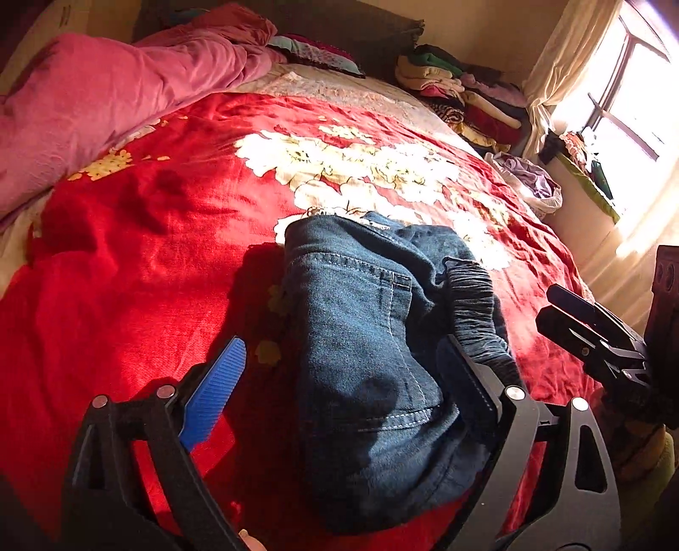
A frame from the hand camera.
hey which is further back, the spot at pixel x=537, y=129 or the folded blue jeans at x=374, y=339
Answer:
the spot at pixel x=537, y=129
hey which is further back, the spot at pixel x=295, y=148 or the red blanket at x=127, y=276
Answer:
the spot at pixel x=295, y=148
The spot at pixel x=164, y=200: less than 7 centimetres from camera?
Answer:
no
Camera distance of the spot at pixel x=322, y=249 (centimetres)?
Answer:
15.8 centimetres
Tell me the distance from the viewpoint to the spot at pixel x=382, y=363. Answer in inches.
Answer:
4.7 inches
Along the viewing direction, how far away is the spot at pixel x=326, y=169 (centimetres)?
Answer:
28.7 centimetres
